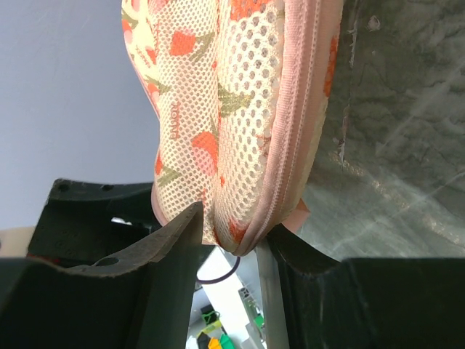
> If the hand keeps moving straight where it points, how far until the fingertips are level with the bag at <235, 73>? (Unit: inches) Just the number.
0.4
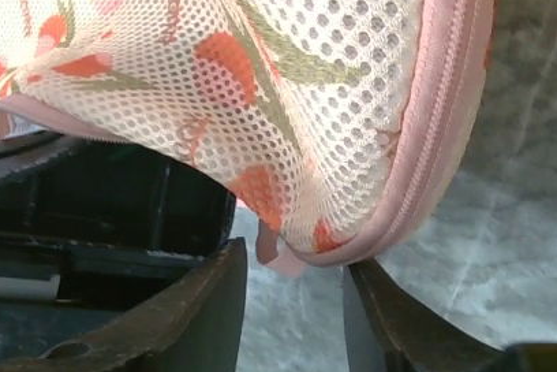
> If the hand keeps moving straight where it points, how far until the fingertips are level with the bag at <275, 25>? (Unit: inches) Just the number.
0.6
